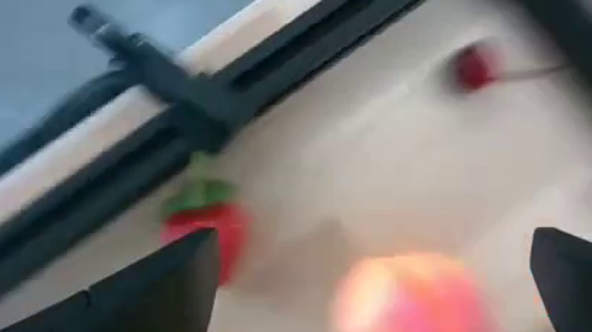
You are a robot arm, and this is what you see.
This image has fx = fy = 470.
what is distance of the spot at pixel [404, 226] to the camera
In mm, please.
Approximately 195 millimetres.

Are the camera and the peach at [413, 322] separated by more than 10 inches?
No

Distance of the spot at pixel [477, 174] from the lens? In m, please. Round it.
Close to 0.19 metres.

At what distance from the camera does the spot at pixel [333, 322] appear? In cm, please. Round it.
The camera is 19 centimetres from the spot at pixel [333, 322].

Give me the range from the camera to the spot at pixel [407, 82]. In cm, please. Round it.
Roughly 20 centimetres.

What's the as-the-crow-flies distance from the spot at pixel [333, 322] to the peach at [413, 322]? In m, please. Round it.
Roughly 0.05 metres in a straight line.

